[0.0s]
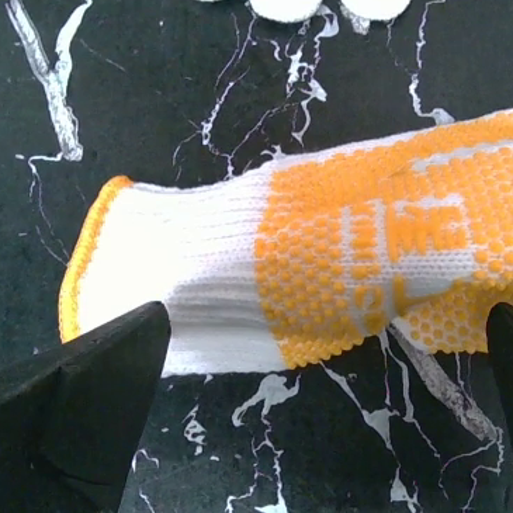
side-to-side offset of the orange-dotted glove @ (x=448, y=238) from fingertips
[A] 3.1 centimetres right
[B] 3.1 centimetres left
A
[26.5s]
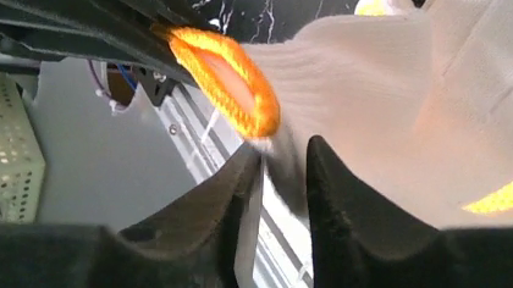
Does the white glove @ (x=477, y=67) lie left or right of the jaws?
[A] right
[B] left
A
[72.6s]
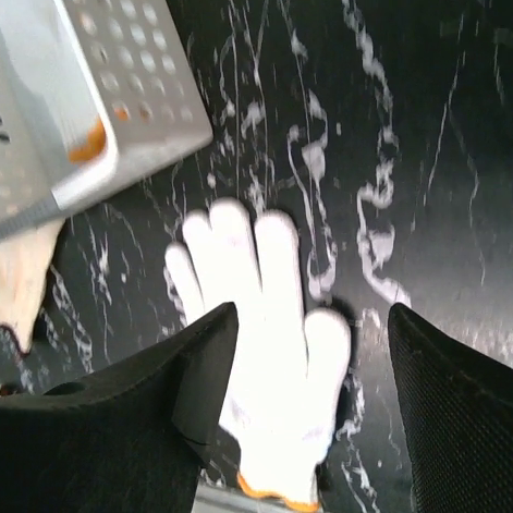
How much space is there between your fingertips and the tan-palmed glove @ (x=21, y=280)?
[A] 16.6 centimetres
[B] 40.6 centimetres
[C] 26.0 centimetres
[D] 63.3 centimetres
B
